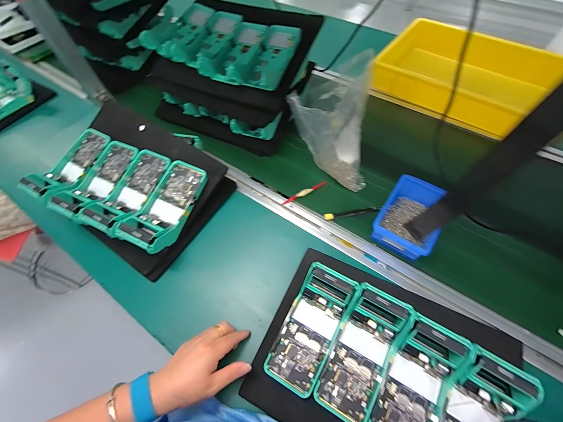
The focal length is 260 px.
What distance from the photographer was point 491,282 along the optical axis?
2.249 ft

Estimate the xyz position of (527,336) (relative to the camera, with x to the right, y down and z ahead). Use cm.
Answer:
(37.4, 19.1, 39.3)

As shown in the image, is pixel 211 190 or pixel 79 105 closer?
pixel 211 190

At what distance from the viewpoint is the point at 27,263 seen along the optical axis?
1.170 meters

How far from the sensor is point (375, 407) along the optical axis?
341 mm

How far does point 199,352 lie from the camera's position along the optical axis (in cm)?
34.3

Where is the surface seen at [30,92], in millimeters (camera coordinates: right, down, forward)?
(-711, -334, 730)

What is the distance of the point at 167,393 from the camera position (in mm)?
312

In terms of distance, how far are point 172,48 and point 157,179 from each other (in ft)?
0.930

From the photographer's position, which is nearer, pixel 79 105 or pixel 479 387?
pixel 479 387

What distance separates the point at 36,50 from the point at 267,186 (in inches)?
38.92

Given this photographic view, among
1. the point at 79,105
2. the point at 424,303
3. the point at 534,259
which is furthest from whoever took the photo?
the point at 79,105

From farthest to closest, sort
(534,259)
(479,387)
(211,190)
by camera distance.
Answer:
(534,259), (211,190), (479,387)

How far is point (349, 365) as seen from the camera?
36.9 cm

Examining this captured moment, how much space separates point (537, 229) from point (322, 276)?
639mm

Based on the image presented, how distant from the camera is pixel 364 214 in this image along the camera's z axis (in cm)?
51.1

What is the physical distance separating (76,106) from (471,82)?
3.180ft

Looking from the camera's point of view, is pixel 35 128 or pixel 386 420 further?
pixel 35 128

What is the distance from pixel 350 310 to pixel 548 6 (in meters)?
2.063

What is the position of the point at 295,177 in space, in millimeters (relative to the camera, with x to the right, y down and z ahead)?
(38, -94, 708)

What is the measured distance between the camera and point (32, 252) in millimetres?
1199

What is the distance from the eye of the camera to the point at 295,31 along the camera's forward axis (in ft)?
1.781

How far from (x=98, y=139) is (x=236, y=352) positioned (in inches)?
20.10
